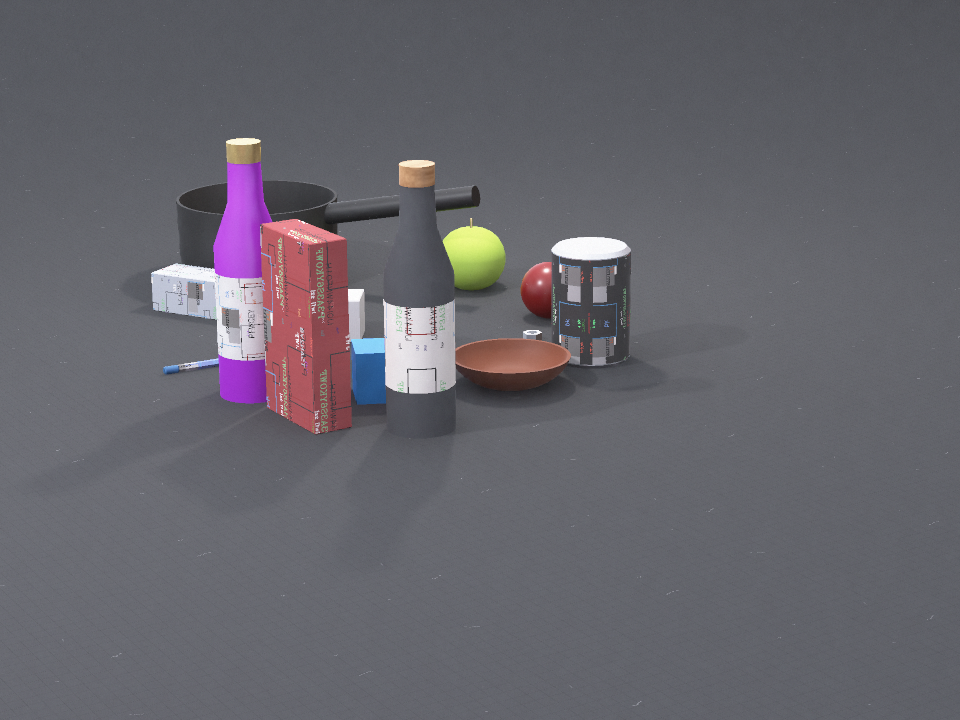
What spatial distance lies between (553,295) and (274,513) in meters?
0.460

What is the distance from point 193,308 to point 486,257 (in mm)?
308

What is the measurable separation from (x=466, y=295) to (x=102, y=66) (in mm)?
1615

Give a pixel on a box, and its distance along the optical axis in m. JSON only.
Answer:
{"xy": [306, 325], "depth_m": 1.876}

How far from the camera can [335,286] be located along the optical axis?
73.65 inches

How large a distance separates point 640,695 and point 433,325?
0.534 m

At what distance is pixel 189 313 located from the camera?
225.7 centimetres

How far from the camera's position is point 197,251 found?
2304 mm

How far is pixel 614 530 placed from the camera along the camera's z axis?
167.6cm

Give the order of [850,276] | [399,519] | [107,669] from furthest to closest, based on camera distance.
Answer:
[850,276], [399,519], [107,669]

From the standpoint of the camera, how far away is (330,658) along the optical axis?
57.50 inches

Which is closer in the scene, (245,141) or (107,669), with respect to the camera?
(107,669)

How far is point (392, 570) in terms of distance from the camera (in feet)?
5.264

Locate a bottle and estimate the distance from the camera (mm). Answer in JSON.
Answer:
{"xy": [241, 277], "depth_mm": 1948}

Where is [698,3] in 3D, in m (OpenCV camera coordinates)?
(0.435, -0.709, 4.420)

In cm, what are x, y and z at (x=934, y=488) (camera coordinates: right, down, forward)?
(35.9, 10.2, 175.7)

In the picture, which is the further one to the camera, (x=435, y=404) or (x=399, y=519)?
(x=435, y=404)

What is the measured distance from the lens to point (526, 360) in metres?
2.065

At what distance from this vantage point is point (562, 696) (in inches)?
55.21
